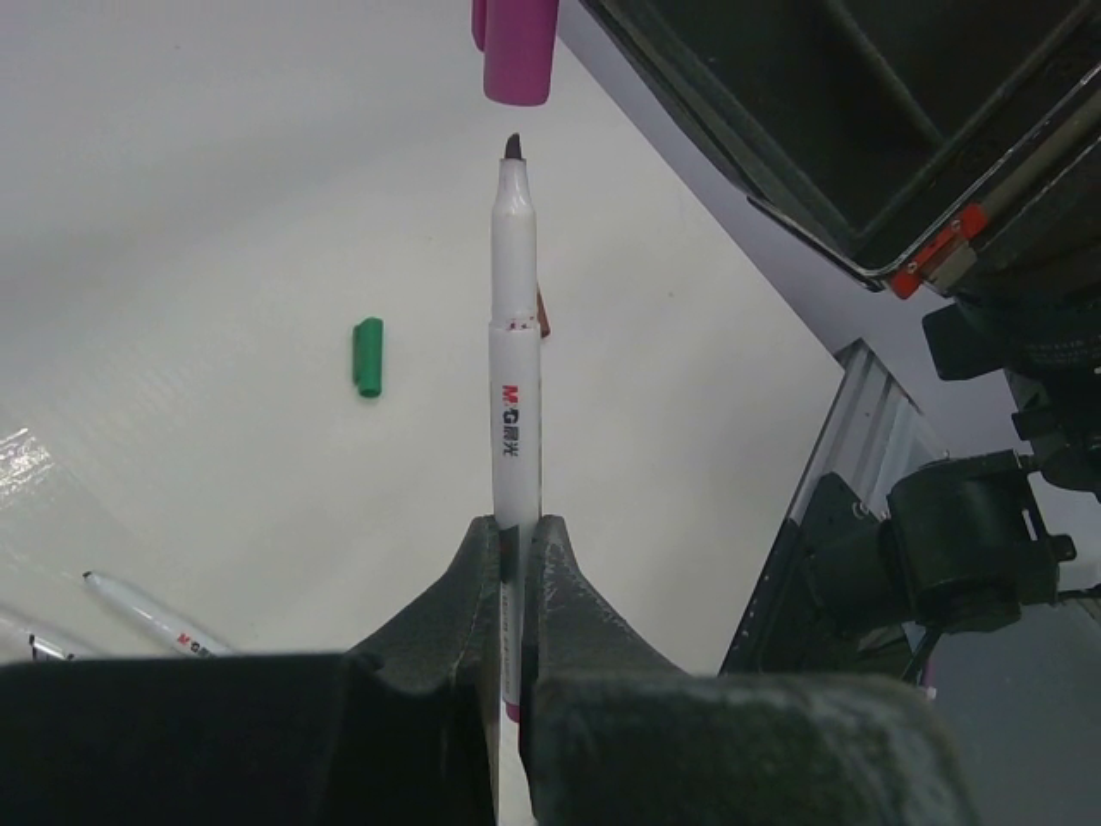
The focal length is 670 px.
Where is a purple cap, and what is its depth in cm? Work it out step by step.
Location: (522, 26)
Edge pixels: (485, 53), (553, 53)
Apparent span = 553 - 485 = 68 px
Physical span: about 1.1 cm
Distance from the camera = focal length * physical span / apparent span = 670 * 1.1 / 68 = 10.8 cm
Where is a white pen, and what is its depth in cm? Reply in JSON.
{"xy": [513, 326], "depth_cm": 12.3}
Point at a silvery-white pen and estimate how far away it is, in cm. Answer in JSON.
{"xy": [28, 635], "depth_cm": 21.3}
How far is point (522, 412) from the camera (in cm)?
12.8
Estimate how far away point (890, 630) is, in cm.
47.8
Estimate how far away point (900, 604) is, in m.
0.397
